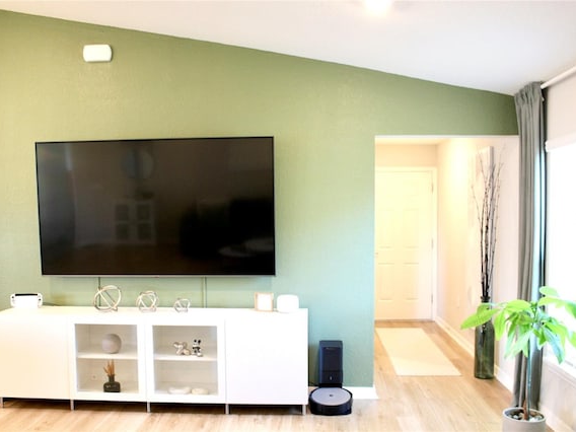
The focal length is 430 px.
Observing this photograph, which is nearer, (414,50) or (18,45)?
(414,50)

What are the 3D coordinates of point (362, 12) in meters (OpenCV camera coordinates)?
(0.42, -1.14, 2.41)

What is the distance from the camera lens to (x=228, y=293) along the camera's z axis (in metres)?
3.39

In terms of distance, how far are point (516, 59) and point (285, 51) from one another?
1.59m

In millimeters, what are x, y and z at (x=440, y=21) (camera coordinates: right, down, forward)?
(838, -1066, 2348)

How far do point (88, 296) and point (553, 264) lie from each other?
3480mm

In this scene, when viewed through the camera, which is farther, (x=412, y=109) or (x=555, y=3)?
(x=412, y=109)

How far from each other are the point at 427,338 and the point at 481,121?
8.70 ft

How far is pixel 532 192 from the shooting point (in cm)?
293

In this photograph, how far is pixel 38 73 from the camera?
11.4 feet

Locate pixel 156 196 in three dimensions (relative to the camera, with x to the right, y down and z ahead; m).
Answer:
(-1.00, -0.15, 3.25)

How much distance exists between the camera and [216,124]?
3372 mm

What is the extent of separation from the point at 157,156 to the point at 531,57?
2582 mm

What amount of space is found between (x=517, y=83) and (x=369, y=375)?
2.44 m

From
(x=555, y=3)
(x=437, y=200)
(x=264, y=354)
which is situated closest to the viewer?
(x=555, y=3)

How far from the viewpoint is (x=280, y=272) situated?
3377 millimetres

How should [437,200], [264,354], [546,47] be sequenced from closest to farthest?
[546,47]
[264,354]
[437,200]

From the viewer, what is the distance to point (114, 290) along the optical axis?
346 centimetres

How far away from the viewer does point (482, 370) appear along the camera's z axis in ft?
12.1

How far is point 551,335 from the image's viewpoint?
2305 millimetres

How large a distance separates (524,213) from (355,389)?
1.83m

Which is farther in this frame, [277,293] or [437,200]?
[437,200]

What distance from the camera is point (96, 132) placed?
3.45 meters
